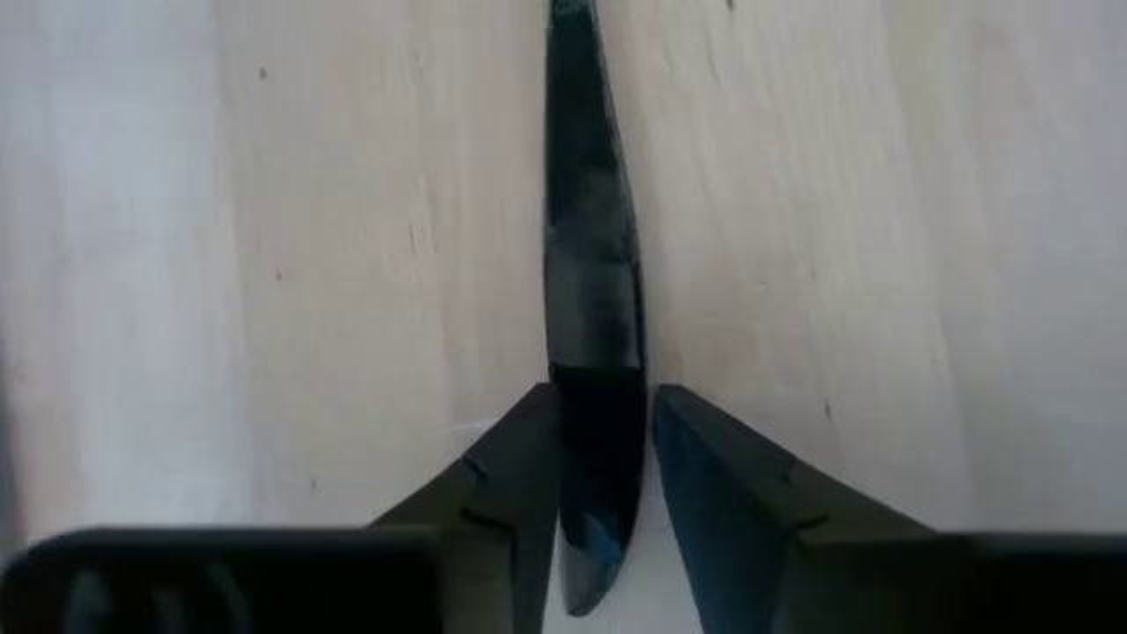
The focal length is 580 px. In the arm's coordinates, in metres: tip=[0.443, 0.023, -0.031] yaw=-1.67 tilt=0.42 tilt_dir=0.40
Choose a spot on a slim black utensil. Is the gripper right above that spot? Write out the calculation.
Slim black utensil: at (590, 335)
Going straight down, the gripper lands at: (616, 413)
Error right in the image ≈ 0.000 m
Error up in the image ≈ 0.015 m
Image right, in the arm's axes = (cos(yaw), sin(yaw)) = (cos(-1.67), sin(-1.67)) = (-0.099, -0.995)
Image up, in the arm's axes = (-sin(yaw), cos(yaw)) = (0.995, -0.099)
Move = error right × image right + error up × image up = 0.000 × (-0.099, -0.995) + 0.015 × (0.995, -0.099) = (0.015, -0.001) m
Target = tip + move = (0.443, 0.023) + (0.015, -0.001) = (0.458, 0.022) m
Length of the move = √(0.015² + (-0.001)²) = 0.015 m
Lined up (within 0.02 m)? 0.015 < 0.02, so yes
